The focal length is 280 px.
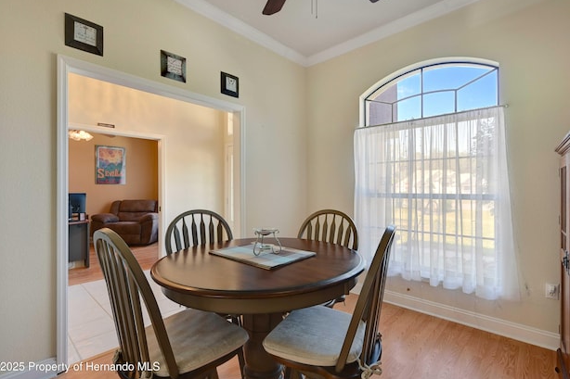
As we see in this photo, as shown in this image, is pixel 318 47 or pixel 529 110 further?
pixel 318 47

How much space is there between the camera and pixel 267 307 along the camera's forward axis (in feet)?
3.53

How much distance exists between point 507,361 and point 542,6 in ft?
8.28

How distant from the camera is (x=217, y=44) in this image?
269 cm

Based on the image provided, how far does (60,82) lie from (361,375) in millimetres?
2312

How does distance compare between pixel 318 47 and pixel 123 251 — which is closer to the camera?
pixel 123 251

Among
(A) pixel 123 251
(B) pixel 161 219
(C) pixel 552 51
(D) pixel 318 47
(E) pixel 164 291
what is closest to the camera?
(A) pixel 123 251

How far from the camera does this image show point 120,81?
81.8 inches

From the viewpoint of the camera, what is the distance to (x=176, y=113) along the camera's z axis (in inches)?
188

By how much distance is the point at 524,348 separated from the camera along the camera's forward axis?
2.04 metres

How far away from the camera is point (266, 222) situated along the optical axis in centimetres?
321

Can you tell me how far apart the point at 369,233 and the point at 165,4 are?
2774 mm

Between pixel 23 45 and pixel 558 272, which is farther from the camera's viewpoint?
pixel 558 272

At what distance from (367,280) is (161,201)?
13.5 feet

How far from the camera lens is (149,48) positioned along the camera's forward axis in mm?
2226

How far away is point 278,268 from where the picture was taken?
135 centimetres

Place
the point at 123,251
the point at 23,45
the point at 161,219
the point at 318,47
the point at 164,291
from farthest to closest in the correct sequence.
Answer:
the point at 161,219 → the point at 318,47 → the point at 23,45 → the point at 164,291 → the point at 123,251

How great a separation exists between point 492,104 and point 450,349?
6.38 ft

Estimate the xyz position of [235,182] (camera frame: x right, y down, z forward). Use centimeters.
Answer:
(-52, -8, 296)

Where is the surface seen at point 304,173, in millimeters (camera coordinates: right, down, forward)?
(254, -201, 3599)

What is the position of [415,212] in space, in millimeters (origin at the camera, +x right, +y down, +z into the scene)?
(1214, 215, 2631)

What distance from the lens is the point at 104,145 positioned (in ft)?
21.0

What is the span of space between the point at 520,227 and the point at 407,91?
1.57 metres
